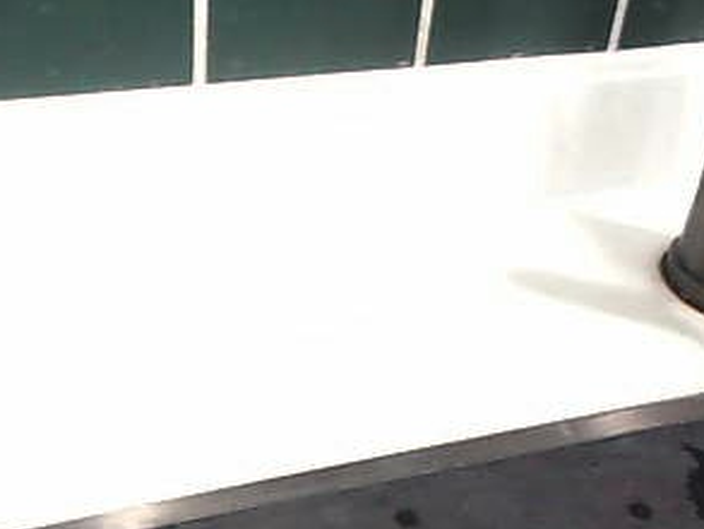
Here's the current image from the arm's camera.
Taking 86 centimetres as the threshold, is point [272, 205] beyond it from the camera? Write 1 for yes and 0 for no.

0

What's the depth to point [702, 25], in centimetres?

Approx. 40.3 centimetres

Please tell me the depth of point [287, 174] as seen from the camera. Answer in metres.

Approx. 0.364 metres

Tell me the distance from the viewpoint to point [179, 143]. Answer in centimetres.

Approx. 34.2 centimetres

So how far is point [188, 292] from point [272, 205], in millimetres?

Approx. 44 millimetres

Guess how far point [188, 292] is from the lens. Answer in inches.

Approx. 13.7 inches

